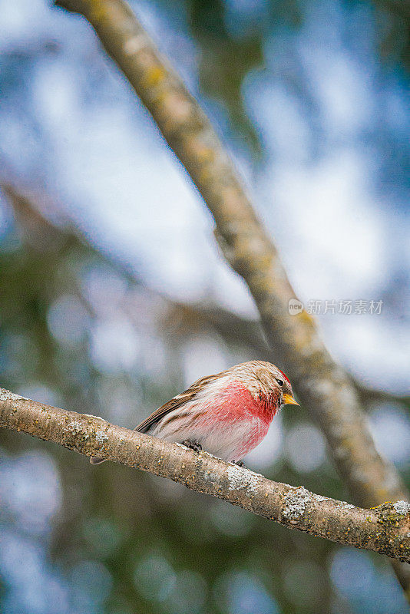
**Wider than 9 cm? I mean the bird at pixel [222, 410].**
No

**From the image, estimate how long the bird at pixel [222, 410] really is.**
12.0 cm

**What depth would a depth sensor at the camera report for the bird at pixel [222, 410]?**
44.4 cm

